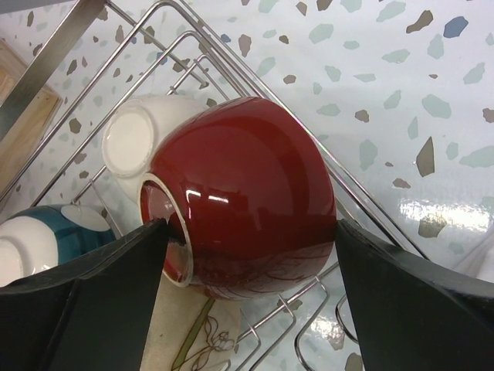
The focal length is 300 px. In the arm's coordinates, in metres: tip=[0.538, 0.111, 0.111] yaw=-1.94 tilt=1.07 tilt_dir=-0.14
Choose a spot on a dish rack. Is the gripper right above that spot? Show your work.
Dish rack: pixel (228, 75)
Going straight down, the gripper lands at: (250, 226)
Error right in the image ≈ -0.056 m
Error up in the image ≈ 0.134 m
Image right, in the arm's axes = (cos(yaw), sin(yaw)) = (cos(-1.94), sin(-1.94)) = (-0.361, -0.933)
Image up, in the arm's axes = (-sin(yaw), cos(yaw)) = (0.933, -0.361)
Move = error right × image right + error up × image up = -0.056 × (-0.361, -0.933) + 0.134 × (0.933, -0.361) = (0.145, 0.004) m
Goal = tip + move = (0.538, 0.111) + (0.145, 0.004) = (0.683, 0.115) m
Length of the move = √(0.145² + 0.004²) = 0.145 m
Lined up (within 0.02 m)? 0.145 ≥ 0.02, so no
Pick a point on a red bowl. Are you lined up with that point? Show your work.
Red bowl: pixel (237, 179)
Going straight down, the gripper lands at: (250, 226)
Error right in the image ≈ 0.006 m (measured parallel to the ground, though from here the point appears left of the landing spot)
Error up in the image ≈ 0.018 m
Image right, in the arm's axes = (cos(yaw), sin(yaw)) = (cos(-1.94), sin(-1.94)) = (-0.361, -0.933)
Image up, in the arm's axes = (-sin(yaw), cos(yaw)) = (0.933, -0.361)
Move = error right × image right + error up × image up = 0.006 × (-0.361, -0.933) + 0.018 × (0.933, -0.361) = (0.015, -0.012) m
Goal = tip + move = (0.538, 0.111) + (0.015, -0.012) = (0.553, 0.099) m
Length of the move = √(0.015² + (-0.012)²) = 0.019 m
Lined up (within 0.02 m)? 0.019 < 0.02, so yes
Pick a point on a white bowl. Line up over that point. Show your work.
White bowl: pixel (143, 121)
Going straight down, the gripper lands at: (250, 226)
Error right in the image ≈ -0.091 m
Error up in the image ≈ 0.075 m
Image right, in the arm's axes = (cos(yaw), sin(yaw)) = (cos(-1.94), sin(-1.94)) = (-0.361, -0.933)
Image up, in the arm's axes = (-sin(yaw), cos(yaw)) = (0.933, -0.361)
Move = error right × image right + error up × image up = -0.091 × (-0.361, -0.933) + 0.075 × (0.933, -0.361) = (0.103, 0.058) m
Goal = tip + move = (0.538, 0.111) + (0.103, 0.058) = (0.641, 0.169) m
Length of the move = √(0.103² + 0.058²) = 0.118 m
Lined up before the move (within 0.02 m)? 0.118 ≥ 0.02, so no
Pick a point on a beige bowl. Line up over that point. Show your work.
Beige bowl: pixel (194, 328)
Going straight down, the gripper lands at: (250, 226)
Error right in the image ≈ -0.045 m
Error up in the image ≈ -0.058 m
Image right, in the arm's axes = (cos(yaw), sin(yaw)) = (cos(-1.94), sin(-1.94)) = (-0.361, -0.933)
Image up, in the arm's axes = (-sin(yaw), cos(yaw)) = (0.933, -0.361)
Move = error right × image right + error up × image up = -0.045 × (-0.361, -0.933) + (-0.058) × (0.933, -0.361) = (-0.038, 0.063) m
Goal = tip + move = (0.538, 0.111) + (-0.038, 0.063) = (0.500, 0.174) m
Length of the move = √((-0.038)² + 0.063²) = 0.074 m
Lined up before the move (within 0.02 m)? 0.074 ≥ 0.02, so no
